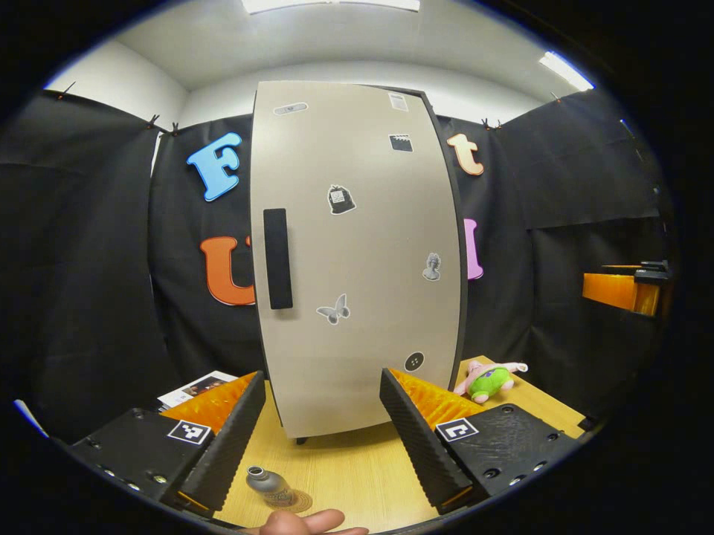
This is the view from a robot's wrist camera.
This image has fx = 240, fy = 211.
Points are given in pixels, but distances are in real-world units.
Operator: how far away is the point at x=486, y=238 from the point at x=238, y=338
Robot: 43.9 in
Operator: how far away is the point at x=332, y=385 from the point at x=229, y=300
Robot: 24.8 in
Operator: how far away is the point at x=324, y=124 from the point at x=413, y=249
Robot: 10.1 in
Operator: Depth-wise, which is further back, the point at x=355, y=207 or the point at x=229, y=300?
Robot: the point at x=229, y=300
